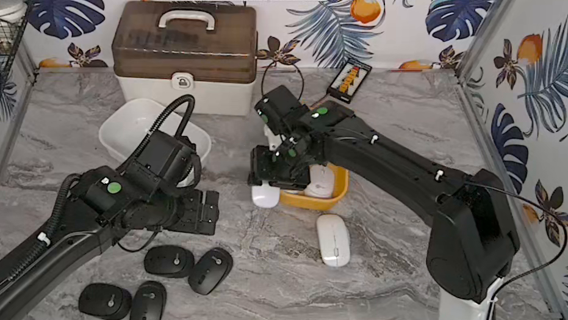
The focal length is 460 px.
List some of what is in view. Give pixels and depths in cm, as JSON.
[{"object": "small black phone", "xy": [350, 79], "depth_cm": 119.9}]
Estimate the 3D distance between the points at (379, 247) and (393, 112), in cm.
38.0
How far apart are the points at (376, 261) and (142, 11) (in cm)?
74.7
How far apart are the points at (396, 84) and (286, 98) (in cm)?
60.3
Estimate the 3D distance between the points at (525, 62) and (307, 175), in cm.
61.4
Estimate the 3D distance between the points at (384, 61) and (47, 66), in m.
0.927
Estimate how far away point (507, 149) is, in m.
1.101
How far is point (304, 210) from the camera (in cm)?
97.3
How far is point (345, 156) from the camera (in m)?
0.606
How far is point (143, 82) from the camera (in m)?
1.022
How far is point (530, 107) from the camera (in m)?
1.007
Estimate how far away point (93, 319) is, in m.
0.832
